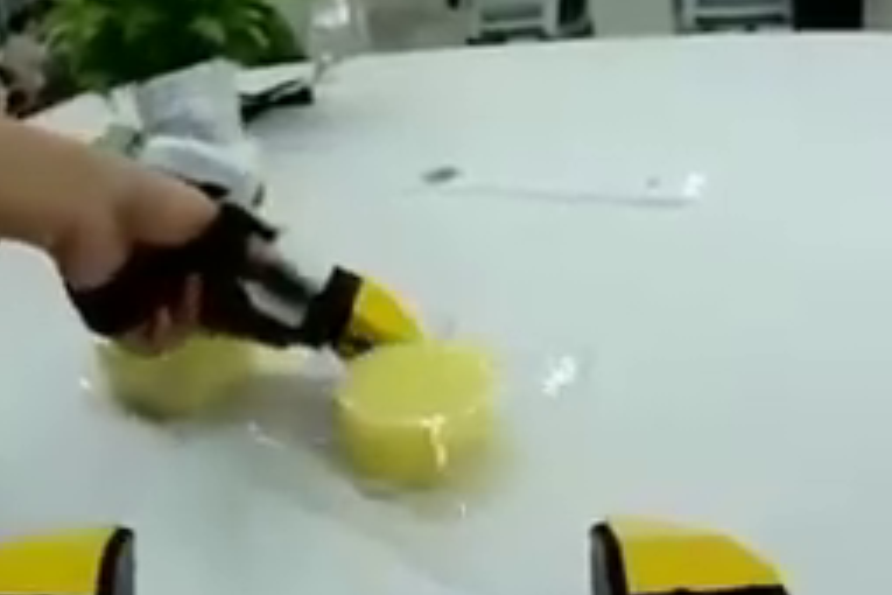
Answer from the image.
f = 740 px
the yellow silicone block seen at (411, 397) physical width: 7.4 centimeters.
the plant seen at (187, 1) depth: 91.2 centimeters.
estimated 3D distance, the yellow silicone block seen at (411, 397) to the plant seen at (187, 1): 71.8 centimeters.
